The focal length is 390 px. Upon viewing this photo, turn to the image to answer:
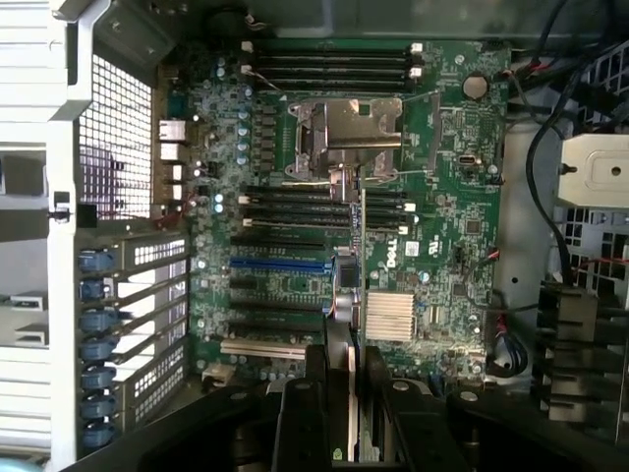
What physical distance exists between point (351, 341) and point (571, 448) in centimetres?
7.3

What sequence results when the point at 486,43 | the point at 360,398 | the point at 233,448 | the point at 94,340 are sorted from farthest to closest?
the point at 486,43 → the point at 94,340 → the point at 360,398 → the point at 233,448

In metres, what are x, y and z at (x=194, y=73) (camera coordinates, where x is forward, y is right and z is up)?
(0.359, -0.112, 0.156)

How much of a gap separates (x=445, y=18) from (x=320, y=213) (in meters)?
0.187

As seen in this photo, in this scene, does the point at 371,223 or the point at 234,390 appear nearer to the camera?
the point at 234,390

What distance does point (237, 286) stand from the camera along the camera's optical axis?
36.4cm

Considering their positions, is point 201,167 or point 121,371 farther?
point 201,167

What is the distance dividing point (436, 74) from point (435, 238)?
0.144 m

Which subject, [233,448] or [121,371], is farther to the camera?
[121,371]

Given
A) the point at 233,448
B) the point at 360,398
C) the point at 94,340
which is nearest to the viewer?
the point at 233,448

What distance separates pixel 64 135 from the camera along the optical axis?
0.218 metres

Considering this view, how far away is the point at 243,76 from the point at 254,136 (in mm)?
55

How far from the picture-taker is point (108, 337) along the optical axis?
0.866ft

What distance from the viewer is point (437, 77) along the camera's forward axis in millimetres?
337

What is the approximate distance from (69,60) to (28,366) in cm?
35.2

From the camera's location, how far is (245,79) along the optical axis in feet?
1.157

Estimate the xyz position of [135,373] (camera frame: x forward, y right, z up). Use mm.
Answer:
(287, -134, -99)

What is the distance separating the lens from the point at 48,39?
1.288ft

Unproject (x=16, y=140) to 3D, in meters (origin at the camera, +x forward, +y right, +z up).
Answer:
(0.406, -0.316, 0.107)

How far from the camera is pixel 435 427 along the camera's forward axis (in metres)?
0.084

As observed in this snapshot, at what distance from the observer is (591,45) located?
0.320m

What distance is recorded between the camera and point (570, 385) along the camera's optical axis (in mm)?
274

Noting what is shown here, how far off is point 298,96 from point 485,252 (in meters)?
0.219
